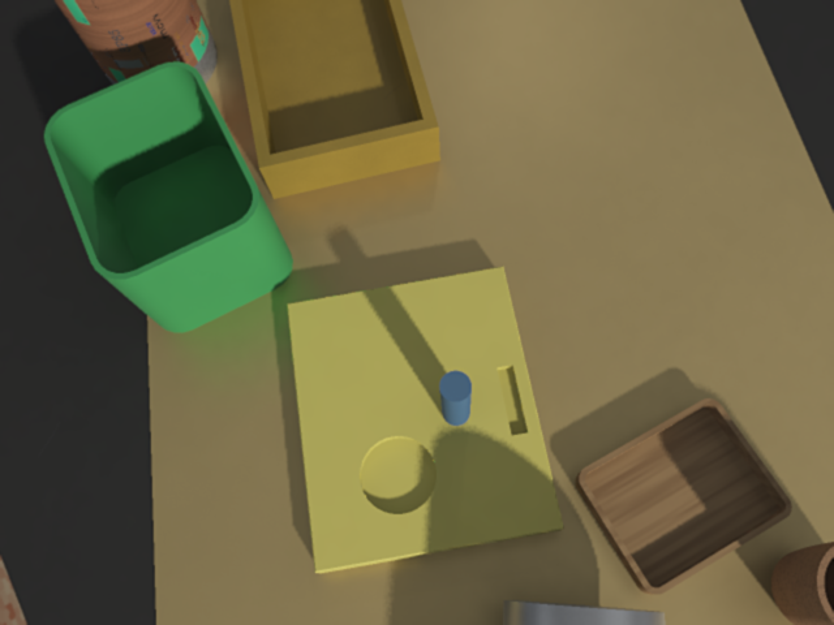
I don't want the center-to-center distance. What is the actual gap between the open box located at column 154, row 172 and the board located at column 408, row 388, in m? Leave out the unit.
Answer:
0.015
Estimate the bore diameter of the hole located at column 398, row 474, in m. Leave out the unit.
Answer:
0.031
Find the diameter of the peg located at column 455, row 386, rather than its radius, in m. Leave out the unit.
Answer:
0.012
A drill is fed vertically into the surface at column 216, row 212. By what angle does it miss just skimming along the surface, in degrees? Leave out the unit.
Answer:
90
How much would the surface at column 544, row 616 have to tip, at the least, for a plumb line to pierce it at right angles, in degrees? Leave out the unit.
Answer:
35
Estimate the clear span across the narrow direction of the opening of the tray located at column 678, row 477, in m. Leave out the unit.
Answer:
0.048
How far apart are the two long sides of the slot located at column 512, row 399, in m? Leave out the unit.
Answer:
0.007
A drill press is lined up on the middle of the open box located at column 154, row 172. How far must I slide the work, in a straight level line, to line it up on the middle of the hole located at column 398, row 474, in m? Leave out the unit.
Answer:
0.153
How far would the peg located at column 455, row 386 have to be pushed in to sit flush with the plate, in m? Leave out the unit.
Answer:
0.040
